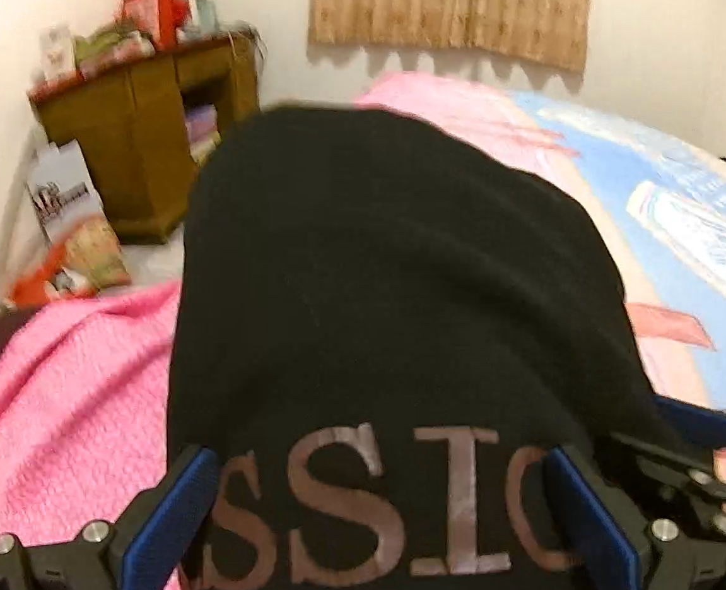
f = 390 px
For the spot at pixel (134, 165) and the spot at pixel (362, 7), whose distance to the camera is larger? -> the spot at pixel (362, 7)
